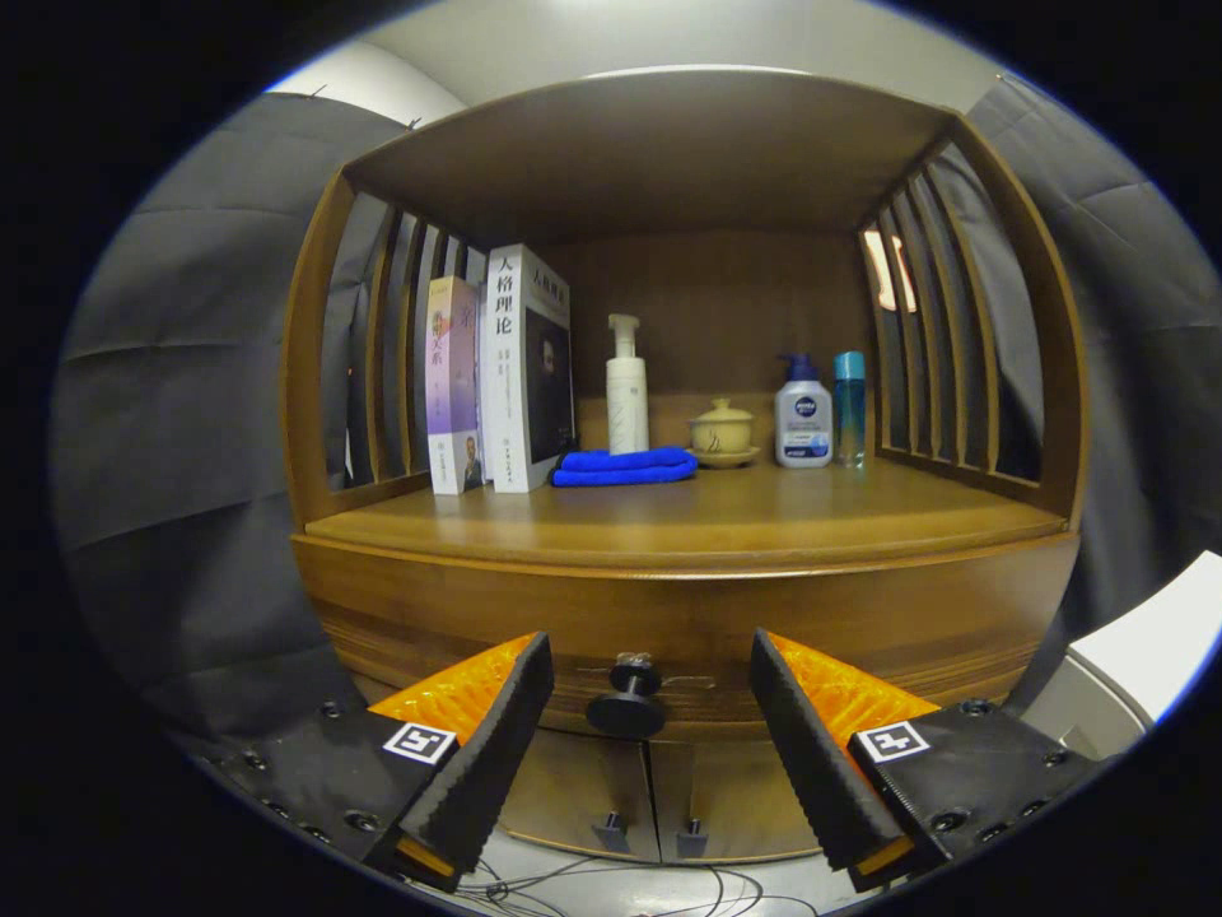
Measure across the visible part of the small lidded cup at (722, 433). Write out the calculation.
Real size ≈ 7.1 cm
Edge pixels: (690, 433), (755, 433)
Size in the image = 755 - 690 = 65 px
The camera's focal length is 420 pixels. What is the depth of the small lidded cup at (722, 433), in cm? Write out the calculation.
Distance from the camera = focal length * real size / size in the image = 420 * 7.1 / 65 = 45.9 cm
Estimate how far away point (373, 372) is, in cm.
31.8
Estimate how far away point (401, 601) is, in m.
0.215
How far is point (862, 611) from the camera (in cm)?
17.9
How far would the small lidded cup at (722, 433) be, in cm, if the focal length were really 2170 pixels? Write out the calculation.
Distance from the camera = focal length * real size / size in the image = 2170 * 7.1 / 65 = 237.0 cm
